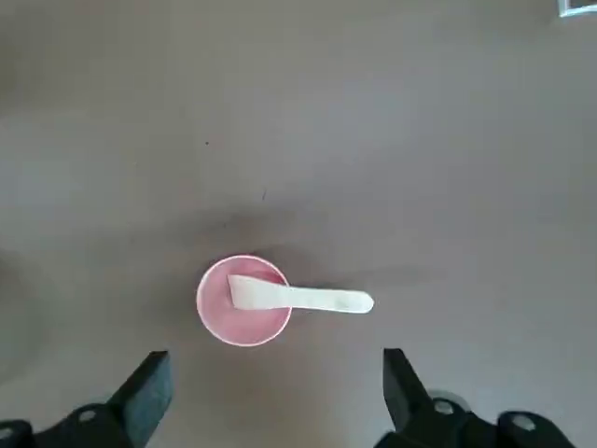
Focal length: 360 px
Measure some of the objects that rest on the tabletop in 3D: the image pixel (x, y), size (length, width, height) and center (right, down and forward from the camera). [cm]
1. pink bowl: [215, 308], [11.5, 11.4, 5.4], [-7.0, 9.4, 48.0] cm

